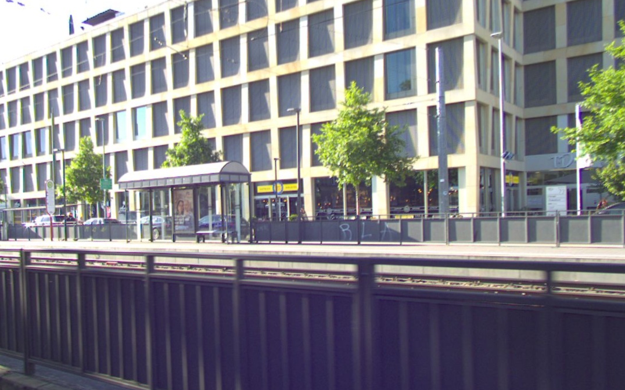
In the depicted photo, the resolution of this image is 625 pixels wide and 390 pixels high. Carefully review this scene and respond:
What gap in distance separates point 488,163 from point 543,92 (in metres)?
10.2

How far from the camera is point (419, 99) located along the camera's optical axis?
3748 centimetres

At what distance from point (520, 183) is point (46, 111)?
45.8 m

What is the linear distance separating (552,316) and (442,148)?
25260 millimetres

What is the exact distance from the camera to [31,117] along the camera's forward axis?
60117 mm

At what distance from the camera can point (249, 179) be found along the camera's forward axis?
21.8m

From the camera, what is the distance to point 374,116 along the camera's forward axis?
31925mm

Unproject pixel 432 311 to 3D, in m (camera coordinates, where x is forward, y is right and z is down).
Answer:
(6.13, 1.19, 1.16)

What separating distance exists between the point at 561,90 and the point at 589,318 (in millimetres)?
41673

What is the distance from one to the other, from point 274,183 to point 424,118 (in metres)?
9.79

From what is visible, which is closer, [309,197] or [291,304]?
[291,304]

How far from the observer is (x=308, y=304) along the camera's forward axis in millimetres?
6654

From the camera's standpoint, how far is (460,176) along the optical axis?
36.4 metres

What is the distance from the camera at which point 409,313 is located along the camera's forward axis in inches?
240

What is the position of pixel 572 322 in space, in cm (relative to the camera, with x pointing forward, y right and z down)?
(544, 221, 108)

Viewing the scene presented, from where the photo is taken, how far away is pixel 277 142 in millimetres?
43083

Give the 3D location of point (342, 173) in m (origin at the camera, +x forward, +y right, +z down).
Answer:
(32.77, 1.58, -1.12)

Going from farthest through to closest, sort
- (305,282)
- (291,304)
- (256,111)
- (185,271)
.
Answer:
(256,111)
(185,271)
(305,282)
(291,304)

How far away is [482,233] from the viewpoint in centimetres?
1752

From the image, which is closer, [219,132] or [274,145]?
[274,145]

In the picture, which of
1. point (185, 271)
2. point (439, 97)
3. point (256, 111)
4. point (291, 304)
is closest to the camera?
point (291, 304)

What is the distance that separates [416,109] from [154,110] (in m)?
23.7

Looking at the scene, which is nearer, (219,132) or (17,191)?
(219,132)
